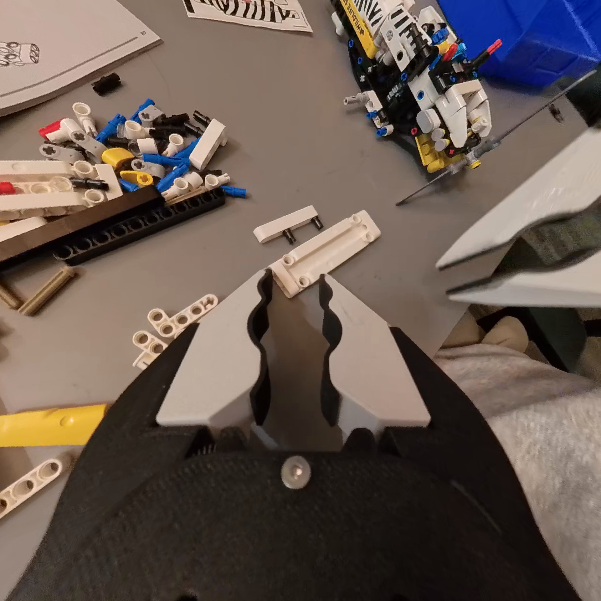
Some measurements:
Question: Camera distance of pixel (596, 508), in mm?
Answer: 116mm

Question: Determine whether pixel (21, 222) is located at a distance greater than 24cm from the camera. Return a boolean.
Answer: false

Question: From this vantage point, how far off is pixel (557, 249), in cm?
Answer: 162.6cm

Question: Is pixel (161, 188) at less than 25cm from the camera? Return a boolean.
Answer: true

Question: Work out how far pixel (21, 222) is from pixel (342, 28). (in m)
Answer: 0.286m

